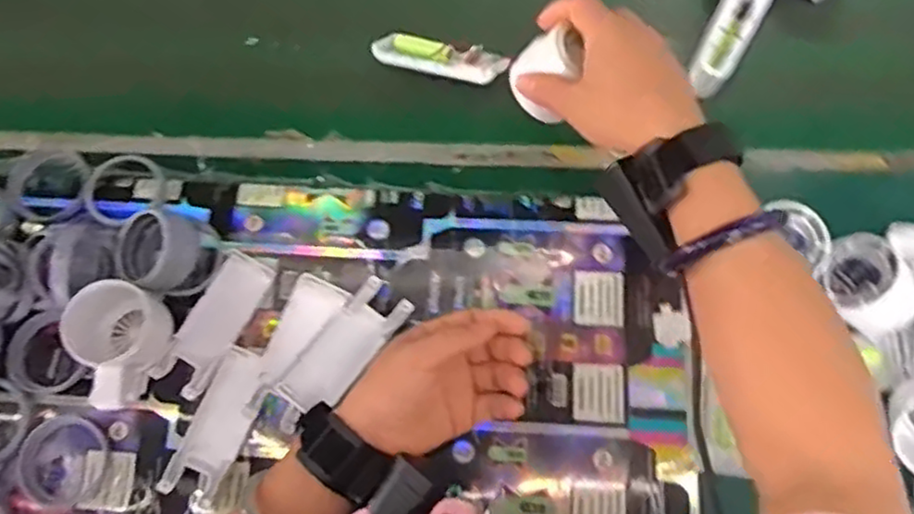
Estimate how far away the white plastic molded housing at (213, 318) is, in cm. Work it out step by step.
Opposite edges: (256, 260), (164, 401)
True size ≈ 12.2 cm
Apparent size = √((256 − 164)² + (401 − 260)²) = 168 px
Focal length ≈ 710 px
Depth = focal length × true size / apparent size = 710 × 12.2 / 168 = 51.6 cm
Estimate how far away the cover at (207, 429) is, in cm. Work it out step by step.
Opposite edges: (243, 348), (167, 493)
True size ≈ 11.3 cm
Apparent size = √((243 − 167)² + (493 − 348)²) = 164 px
Depth = focal length × true size / apparent size = 710 × 11.3 / 164 = 48.9 cm
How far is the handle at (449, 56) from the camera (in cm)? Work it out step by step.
Opposite edges: (371, 43), (506, 70)
True size ≈ 10.8 cm
Apparent size = √((506 − 371)² + (70 − 43)²) = 138 px
Depth = focal length × true size / apparent size = 710 × 10.8 / 138 = 55.6 cm
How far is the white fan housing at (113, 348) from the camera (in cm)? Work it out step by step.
Opposite edges: (116, 279), (116, 409)
True size ≈ 9.1 cm
Apparent size = 409 − 279 = 130 px
Depth = focal length × true size / apparent size = 710 × 9.1 / 130 = 49.7 cm
